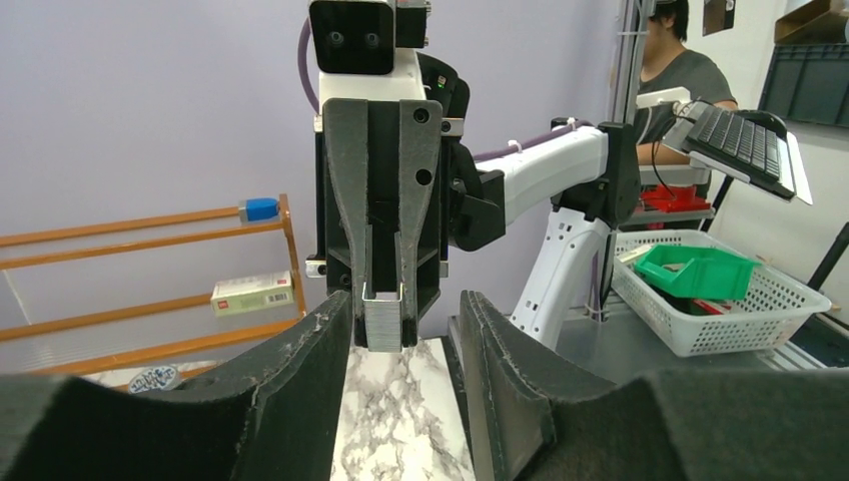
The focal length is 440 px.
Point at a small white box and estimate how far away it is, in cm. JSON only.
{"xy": [254, 293], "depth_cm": 62.7}
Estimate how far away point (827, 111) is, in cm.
184.1
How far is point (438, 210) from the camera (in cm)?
22.4
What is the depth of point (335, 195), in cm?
19.9
